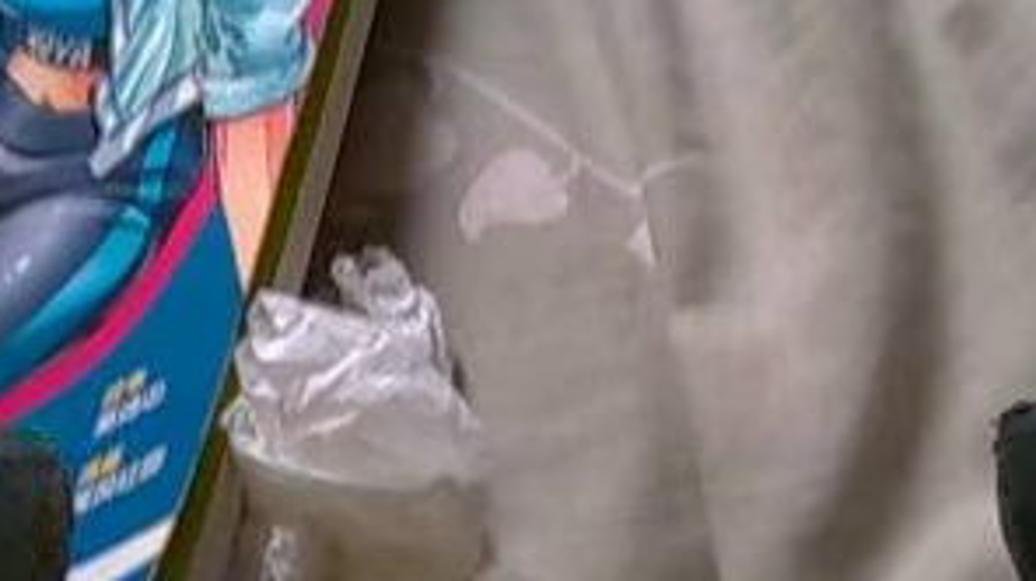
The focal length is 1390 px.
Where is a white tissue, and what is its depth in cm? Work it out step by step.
Pixel: (351, 428)
Edges: (236, 453), (481, 453)
Span in pixels = 481 - 236 = 245 px
Real span: about 3.0 cm
Depth = focal length * real span / span in pixels = 1390 * 3.0 / 245 = 17.0 cm
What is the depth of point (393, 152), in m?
0.196
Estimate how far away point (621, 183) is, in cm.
18.6
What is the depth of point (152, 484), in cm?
16.5
